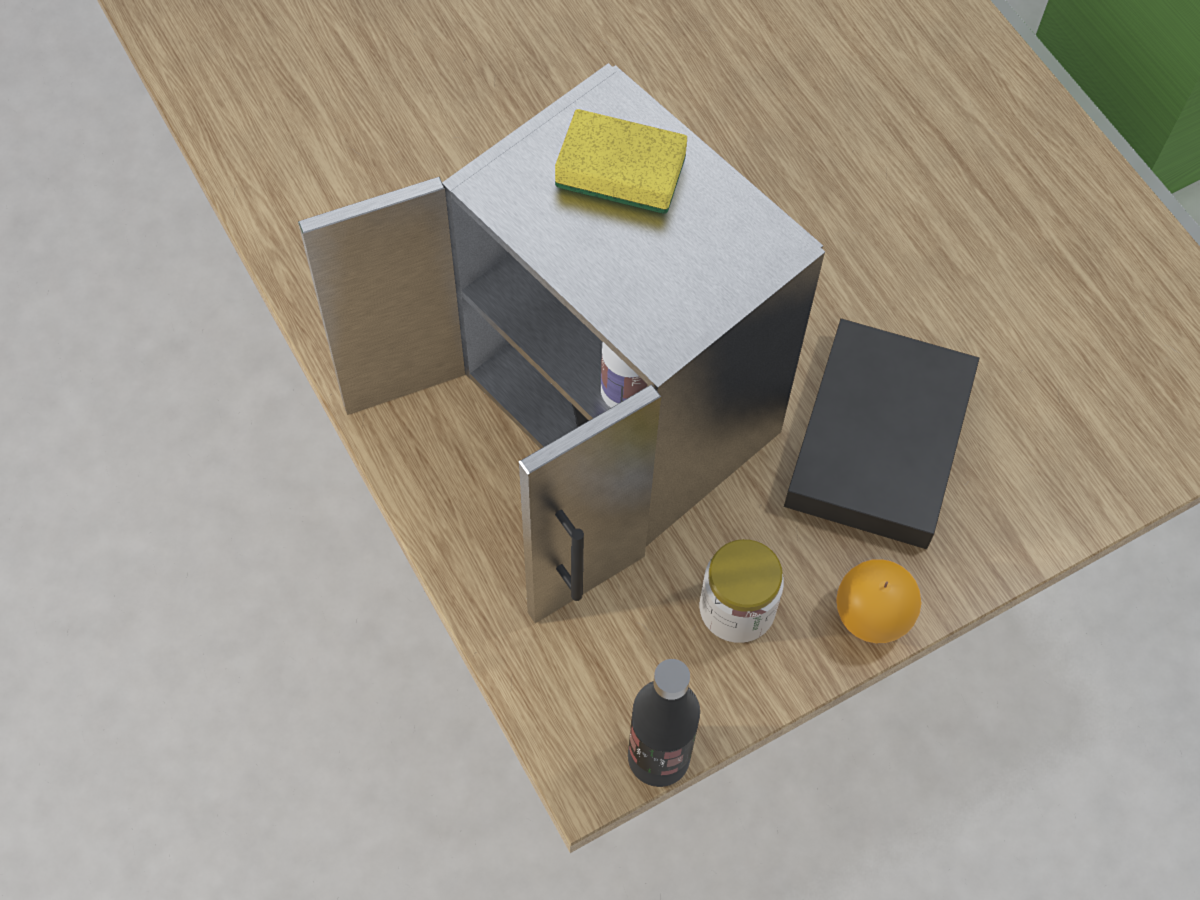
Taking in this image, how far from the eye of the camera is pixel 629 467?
150.3 cm

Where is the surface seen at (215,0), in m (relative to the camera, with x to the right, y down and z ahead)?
(-0.460, -0.537, 2.039)

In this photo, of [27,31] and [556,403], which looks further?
[27,31]

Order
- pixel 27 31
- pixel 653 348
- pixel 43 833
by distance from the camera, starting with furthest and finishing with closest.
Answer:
1. pixel 27 31
2. pixel 43 833
3. pixel 653 348

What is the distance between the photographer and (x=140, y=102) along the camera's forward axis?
10.251 feet

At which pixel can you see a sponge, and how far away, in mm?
(620, 161), 1487 mm

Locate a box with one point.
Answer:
[883,434]

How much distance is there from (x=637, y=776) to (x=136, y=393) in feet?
5.029

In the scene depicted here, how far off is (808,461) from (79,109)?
6.284ft

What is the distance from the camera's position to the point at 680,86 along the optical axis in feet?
6.537

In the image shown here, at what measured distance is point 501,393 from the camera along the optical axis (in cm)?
179.1

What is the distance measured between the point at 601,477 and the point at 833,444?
0.351 metres

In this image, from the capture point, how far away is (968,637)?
105.58 inches

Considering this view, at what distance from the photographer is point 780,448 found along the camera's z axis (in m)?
1.781

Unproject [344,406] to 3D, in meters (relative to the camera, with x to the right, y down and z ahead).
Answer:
(-0.267, -0.045, 1.782)

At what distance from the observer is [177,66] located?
1993mm

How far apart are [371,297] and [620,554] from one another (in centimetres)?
34.6

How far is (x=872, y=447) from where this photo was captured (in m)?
1.739

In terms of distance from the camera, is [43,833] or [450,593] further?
[43,833]
